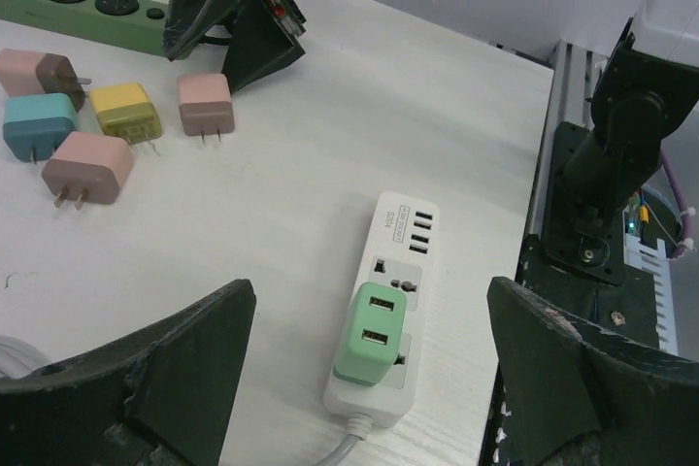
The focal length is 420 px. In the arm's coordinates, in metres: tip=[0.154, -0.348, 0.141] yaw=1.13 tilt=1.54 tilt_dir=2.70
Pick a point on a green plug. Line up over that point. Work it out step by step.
Green plug: at (371, 339)
Going straight down, the gripper lands at: (351, 351)
Offset right in the image ≈ 0.009 m
Offset up in the image ≈ 0.007 m
Image right, in the arm's axes = (cos(yaw), sin(yaw)) = (cos(1.13), sin(1.13)) = (0.427, 0.904)
Image up, in the arm's axes = (-sin(yaw), cos(yaw)) = (-0.904, 0.427)
Move = offset right × image right + offset up × image up = 0.009 × (0.427, 0.904) + 0.007 × (-0.904, 0.427) = (-0.002, 0.011) m
Target = tip + move = (0.154, -0.348) + (-0.002, 0.011) = (0.152, -0.337) m
Distance to move = √((-0.002)² + 0.011²) = 0.011 m
Lined up already (within 0.02 m)? 0.011 < 0.02, so yes
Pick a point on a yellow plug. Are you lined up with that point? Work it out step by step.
Yellow plug: at (122, 106)
Going straight down, the gripper lands at: (351, 351)
Offset right in the image ≈ -0.180 m
Offset up in the image ≈ 0.199 m
Image right, in the arm's axes = (cos(yaw), sin(yaw)) = (cos(1.13), sin(1.13)) = (0.427, 0.904)
Image up, in the arm's axes = (-sin(yaw), cos(yaw)) = (-0.904, 0.427)
Move = offset right × image right + offset up × image up = -0.180 × (0.427, 0.904) + 0.199 × (-0.904, 0.427) = (-0.257, -0.078) m
Target = tip + move = (0.154, -0.348) + (-0.257, -0.078) = (-0.103, -0.426) m
Distance to move = √((-0.257)² + (-0.078)²) = 0.269 m
Lined up (within 0.02 m)? 0.269 ≥ 0.02, so no
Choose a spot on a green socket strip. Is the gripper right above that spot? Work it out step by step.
Green socket strip: at (131, 31)
Going straight down, the gripper lands at: (351, 351)
Offset right in the image ≈ -0.212 m
Offset up in the image ≈ 0.311 m
Image right, in the arm's axes = (cos(yaw), sin(yaw)) = (cos(1.13), sin(1.13)) = (0.427, 0.904)
Image up, in the arm's axes = (-sin(yaw), cos(yaw)) = (-0.904, 0.427)
Move = offset right × image right + offset up × image up = -0.212 × (0.427, 0.904) + 0.311 × (-0.904, 0.427) = (-0.372, -0.059) m
Target = tip + move = (0.154, -0.348) + (-0.372, -0.059) = (-0.218, -0.407) m
Distance to move = √((-0.372)² + (-0.059)²) = 0.377 m
Lined up (within 0.02 m)? 0.377 ≥ 0.02, so no
